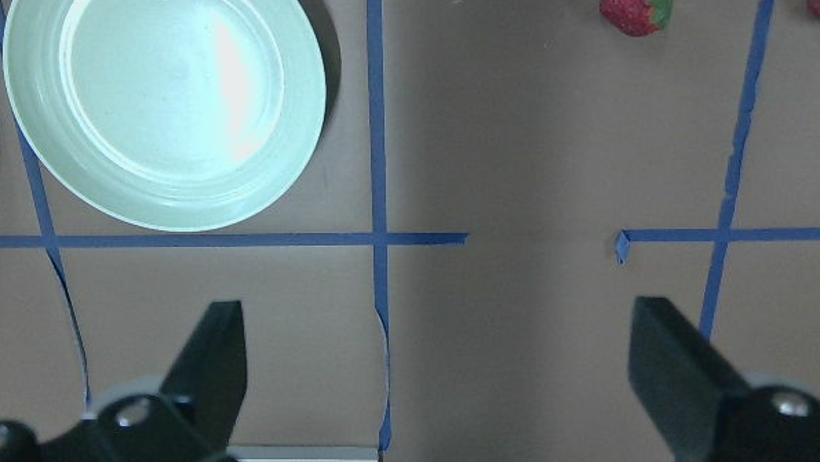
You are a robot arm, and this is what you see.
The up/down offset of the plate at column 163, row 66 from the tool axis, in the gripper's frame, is 43 mm up.
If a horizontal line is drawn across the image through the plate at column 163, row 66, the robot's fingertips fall below it.
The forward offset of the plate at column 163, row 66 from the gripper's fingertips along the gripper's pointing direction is 262 mm.
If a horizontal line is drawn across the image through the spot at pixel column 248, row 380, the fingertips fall above it.
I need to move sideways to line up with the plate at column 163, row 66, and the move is 162 mm to the left.
